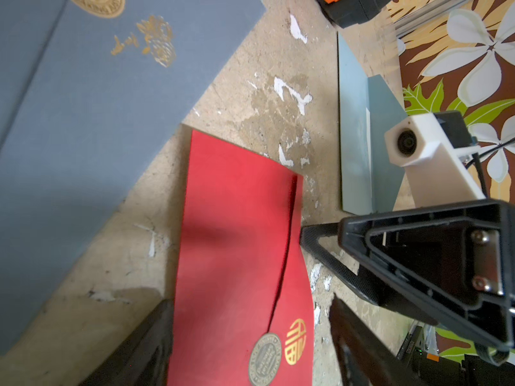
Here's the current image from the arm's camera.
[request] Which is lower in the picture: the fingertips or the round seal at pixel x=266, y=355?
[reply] the round seal at pixel x=266, y=355
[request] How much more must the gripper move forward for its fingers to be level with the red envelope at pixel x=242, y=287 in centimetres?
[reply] 2.4 cm
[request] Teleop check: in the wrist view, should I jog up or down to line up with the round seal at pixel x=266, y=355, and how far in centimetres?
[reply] 5.3 cm down
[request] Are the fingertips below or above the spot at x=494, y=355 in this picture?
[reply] above
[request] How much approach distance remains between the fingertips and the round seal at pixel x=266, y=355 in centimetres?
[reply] 1.1 cm
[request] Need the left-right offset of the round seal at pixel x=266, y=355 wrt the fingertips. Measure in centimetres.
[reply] 0.7 cm right
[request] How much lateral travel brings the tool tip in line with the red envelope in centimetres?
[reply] 0.7 cm left
